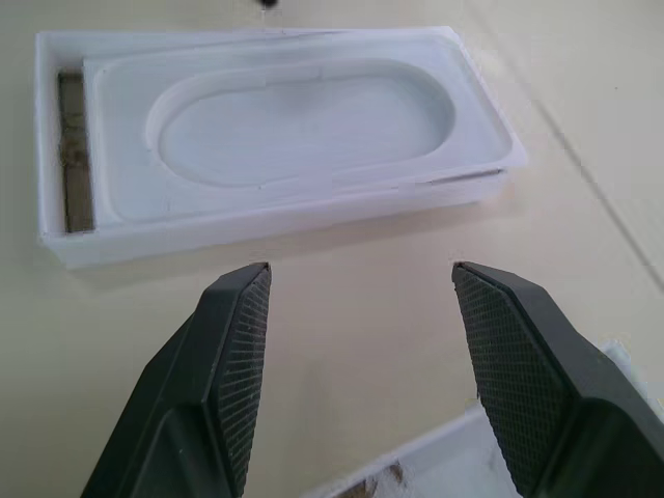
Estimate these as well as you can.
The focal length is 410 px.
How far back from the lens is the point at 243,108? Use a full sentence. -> The point at 243,108 lies at roughly 19.2 cm from the camera.
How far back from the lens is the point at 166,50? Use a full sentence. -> In camera coordinates, the point at 166,50 has a depth of 18.3 cm.
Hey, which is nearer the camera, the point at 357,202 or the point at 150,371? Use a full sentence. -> Comparing the point at 357,202 with the point at 150,371, the nearer to the camera is the point at 150,371.
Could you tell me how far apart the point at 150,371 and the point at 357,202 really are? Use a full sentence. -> The point at 150,371 and the point at 357,202 are 11.7 cm apart.
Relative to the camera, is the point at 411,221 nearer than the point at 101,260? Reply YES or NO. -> NO
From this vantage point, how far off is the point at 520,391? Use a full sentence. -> From where the picture was taken, the point at 520,391 is about 6.8 cm away.
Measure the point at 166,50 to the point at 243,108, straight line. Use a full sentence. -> The vector from the point at 166,50 to the point at 243,108 has a length of 4.1 cm.
